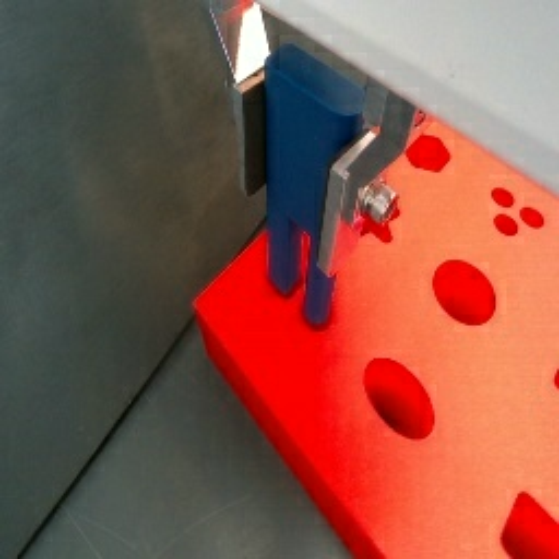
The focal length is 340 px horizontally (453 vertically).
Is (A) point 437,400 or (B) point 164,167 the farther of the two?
(B) point 164,167

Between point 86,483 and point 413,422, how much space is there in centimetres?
19.0

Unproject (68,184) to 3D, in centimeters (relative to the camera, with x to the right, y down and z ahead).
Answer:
(-11.9, -4.3, 19.8)

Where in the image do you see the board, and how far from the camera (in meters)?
[435,383], 0.175 meters

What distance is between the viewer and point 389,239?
218mm

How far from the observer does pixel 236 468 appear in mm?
205

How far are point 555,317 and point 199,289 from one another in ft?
0.722

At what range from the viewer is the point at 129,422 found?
0.218m

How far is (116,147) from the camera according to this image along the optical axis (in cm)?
21.5

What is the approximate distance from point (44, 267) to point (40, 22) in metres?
0.104

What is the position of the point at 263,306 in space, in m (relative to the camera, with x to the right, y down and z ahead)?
(-0.006, 0.011, 0.197)

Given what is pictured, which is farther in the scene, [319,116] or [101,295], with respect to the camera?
[101,295]

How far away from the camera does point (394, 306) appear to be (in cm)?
19.5

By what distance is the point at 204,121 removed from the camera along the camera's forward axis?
0.252 m

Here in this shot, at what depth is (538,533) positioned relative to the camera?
0.156m

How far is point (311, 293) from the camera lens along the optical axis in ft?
0.562

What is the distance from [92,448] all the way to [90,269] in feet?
0.265

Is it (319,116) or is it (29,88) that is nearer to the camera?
(319,116)
